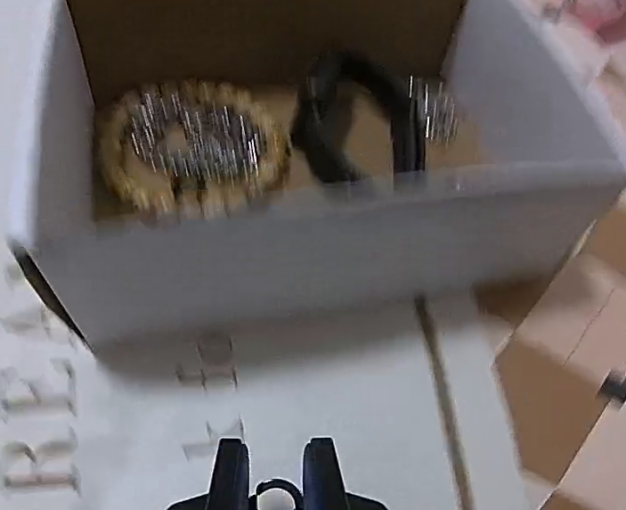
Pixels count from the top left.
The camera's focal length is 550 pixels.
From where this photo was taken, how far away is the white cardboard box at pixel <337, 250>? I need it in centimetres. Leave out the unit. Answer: 15.2
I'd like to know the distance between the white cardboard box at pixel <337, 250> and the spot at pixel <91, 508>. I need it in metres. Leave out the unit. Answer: 0.110
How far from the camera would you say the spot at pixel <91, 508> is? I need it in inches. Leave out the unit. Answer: 5.8
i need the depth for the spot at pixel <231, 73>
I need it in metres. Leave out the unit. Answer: 0.232
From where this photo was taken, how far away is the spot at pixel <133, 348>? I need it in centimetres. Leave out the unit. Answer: 17.6
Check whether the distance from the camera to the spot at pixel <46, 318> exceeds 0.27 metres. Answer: No
